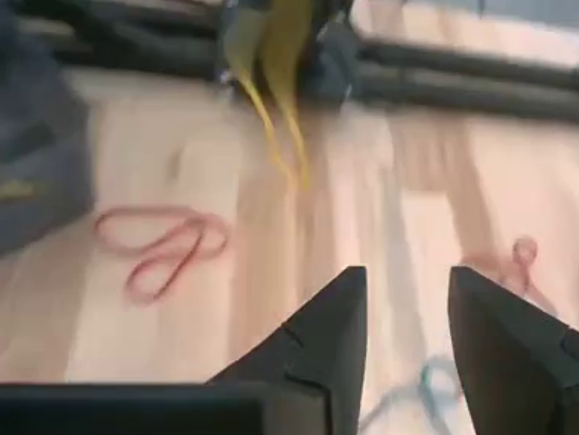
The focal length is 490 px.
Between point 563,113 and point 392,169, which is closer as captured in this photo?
point 392,169

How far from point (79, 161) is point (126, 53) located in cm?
15.3

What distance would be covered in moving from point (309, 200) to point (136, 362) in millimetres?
165

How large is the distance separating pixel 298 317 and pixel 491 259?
1.114ft

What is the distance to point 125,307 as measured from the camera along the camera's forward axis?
0.325 metres

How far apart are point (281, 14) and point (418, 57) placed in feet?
0.534

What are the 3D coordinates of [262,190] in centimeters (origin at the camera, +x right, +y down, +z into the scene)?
(-2.0, -2.1, 38.7)

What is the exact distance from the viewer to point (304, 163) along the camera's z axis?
408mm

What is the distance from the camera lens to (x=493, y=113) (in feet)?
1.562

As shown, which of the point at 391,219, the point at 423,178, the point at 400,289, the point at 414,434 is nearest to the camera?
the point at 414,434

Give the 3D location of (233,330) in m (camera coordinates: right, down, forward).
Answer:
(-0.034, 0.072, 0.324)

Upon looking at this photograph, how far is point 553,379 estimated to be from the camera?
57mm

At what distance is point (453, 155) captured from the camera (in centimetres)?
43.6

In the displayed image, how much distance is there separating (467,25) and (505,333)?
577 mm

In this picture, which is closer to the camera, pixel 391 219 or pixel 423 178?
pixel 391 219

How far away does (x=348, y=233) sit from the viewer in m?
0.376

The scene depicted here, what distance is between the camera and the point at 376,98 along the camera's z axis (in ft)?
1.502

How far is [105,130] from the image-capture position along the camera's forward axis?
0.400m

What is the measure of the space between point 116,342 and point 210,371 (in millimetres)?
58

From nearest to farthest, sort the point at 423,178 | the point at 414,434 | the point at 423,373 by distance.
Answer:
the point at 414,434 < the point at 423,373 < the point at 423,178

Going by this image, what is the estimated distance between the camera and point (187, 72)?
0.436 metres

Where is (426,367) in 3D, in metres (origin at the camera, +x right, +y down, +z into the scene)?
(0.092, 0.101, 0.324)

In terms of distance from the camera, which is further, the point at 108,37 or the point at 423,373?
the point at 108,37
